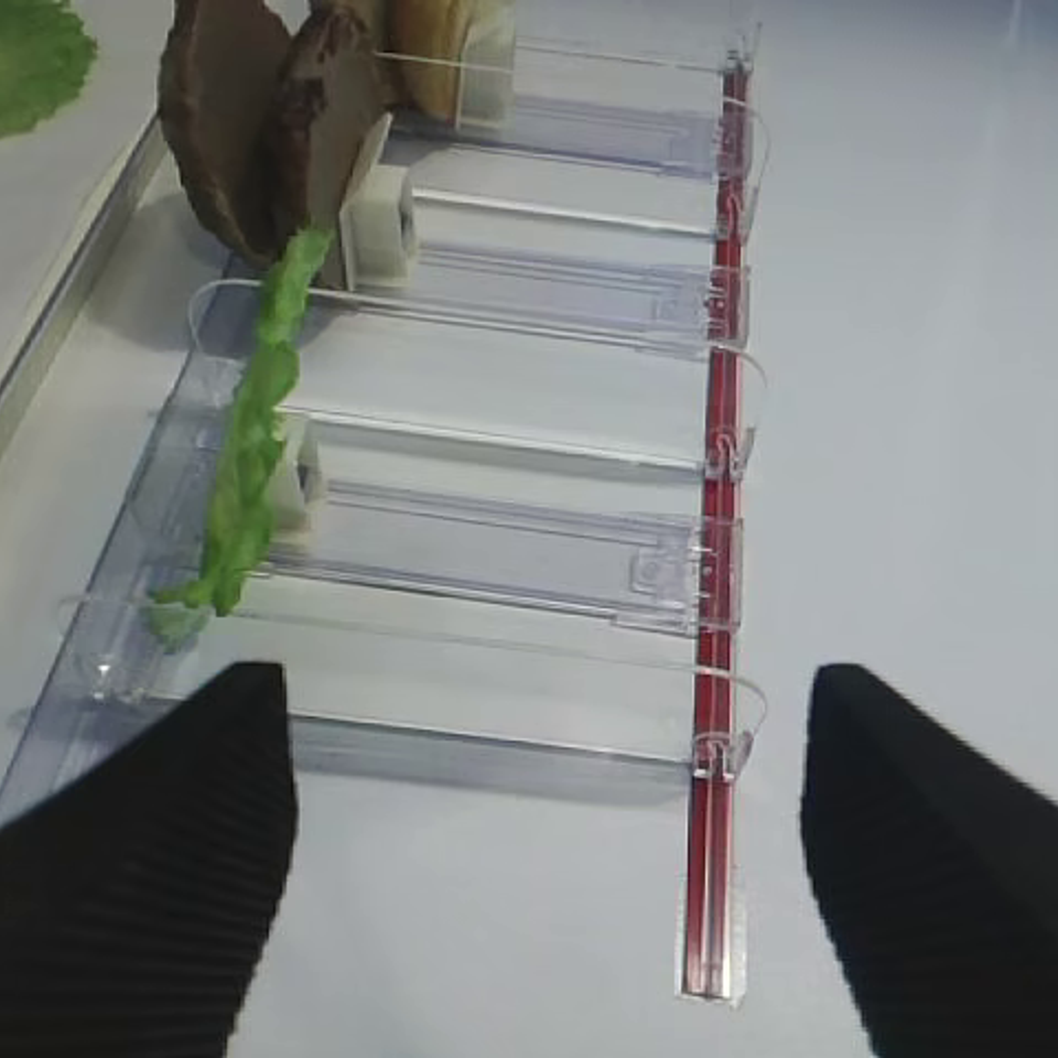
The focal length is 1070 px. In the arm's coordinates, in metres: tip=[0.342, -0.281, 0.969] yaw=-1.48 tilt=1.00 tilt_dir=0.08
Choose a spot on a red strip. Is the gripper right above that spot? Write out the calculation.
Red strip: pixel (710, 799)
Spot straight below the gripper: (543, 1009)
Gap right in the image: about 0.045 m
Gap up in the image: about 0.052 m
Image right, in the arm's axes = (cos(yaw), sin(yaw)) = (cos(-1.48), sin(-1.48)) = (0.091, -0.996)
Image up, in the arm's axes = (-sin(yaw), cos(yaw)) = (0.996, 0.091)
Move = gap right * image right + gap up * image up = 0.045 * (0.091, -0.996) + 0.052 * (0.996, 0.091) = (0.056, -0.040) m
Target = tip + move = (0.342, -0.281) + (0.056, -0.040) = (0.398, -0.321) m
Length of the move = sqrt(0.056^2 + (-0.040)^2) = 0.069 m
Lined up (within 0.02 m)? 0.069 >= 0.02, so no
